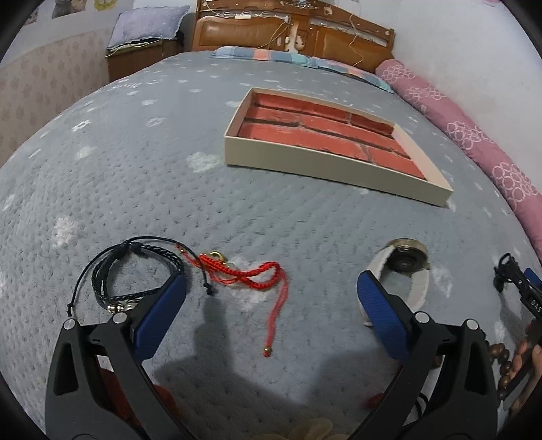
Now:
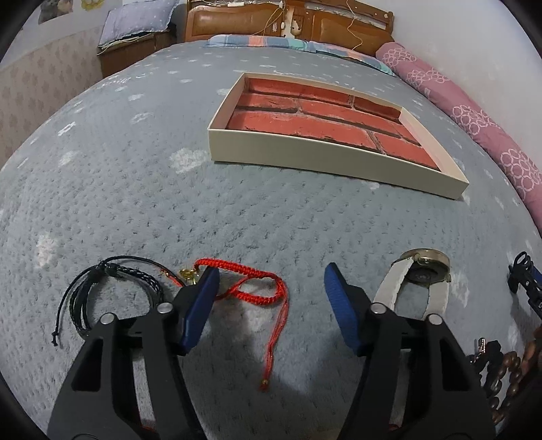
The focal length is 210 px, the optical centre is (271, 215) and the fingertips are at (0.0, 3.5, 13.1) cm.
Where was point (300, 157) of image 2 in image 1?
[300, 165]
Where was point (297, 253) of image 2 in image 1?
[297, 240]
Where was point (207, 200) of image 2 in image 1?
[221, 196]
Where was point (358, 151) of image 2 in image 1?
[351, 161]
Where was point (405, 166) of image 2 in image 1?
[394, 175]
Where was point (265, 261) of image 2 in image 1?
[270, 245]
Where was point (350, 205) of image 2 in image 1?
[342, 206]
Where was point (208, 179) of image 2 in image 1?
[221, 179]
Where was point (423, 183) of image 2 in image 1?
[410, 190]
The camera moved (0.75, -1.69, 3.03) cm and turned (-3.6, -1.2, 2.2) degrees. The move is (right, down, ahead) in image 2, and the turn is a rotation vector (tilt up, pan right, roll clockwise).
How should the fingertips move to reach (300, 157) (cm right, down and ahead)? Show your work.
Same point in image 1: (300, 165)
Lens distortion: small
With the camera's turn undone = (300, 165) rotated by (3.6, 1.2, -2.2) degrees = (303, 149)
Disparity in y = 149 − 157 = -8 px, too small to triangulate
Depth ≈ 18.8 cm
Right of the camera = (x − centre x) × depth ÷ focal length = (300 − 271) × 18.8 ÷ 210 = 2.6 cm
Down from the camera = (y − centre y) × depth ÷ focal length = (157 − 215) × 18.8 ÷ 210 = -5.2 cm
Offset = (right, down, depth) − fingertips = (2.6, -5.2, 18.8) − (0.0, 3.5, 13.1) = (2.6, -8.7, 5.7) cm
Between the fingers? no
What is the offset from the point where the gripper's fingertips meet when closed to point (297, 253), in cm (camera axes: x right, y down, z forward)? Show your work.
Same point in image 1: (297, 240)
Lens distortion: small
With the camera's turn undone = (297, 240) rotated by (3.6, 1.2, -2.2) degrees = (302, 226)
Disparity in y = 226 − 253 = -27 px
Pixels from centre = 226 − 215 = 11 px
Depth = (focal length × move down − pixels from centre × move ahead) ÷ disparity = (210 × (-1.69) − 11 × 3.03) ÷ (-27) = (-354.9 − 33.33) ÷ (-27) = -388.23 ÷ (-27) = 14.4 cm
Right of the camera = (x − centre x) × depth ÷ focal length = (297 − 271) × 14.4 ÷ 210 = 1.8 cm
Down from the camera = (y − centre y) × depth ÷ focal length = (253 − 215) × 14.4 ÷ 210 = 2.6 cm
Offset = (right, down, depth) − fingertips = (1.8, 2.6, 14.4) − (0.0, 3.5, 13.1) = (1.8, -0.9, 1.3) cm
Between the fingers? maybe
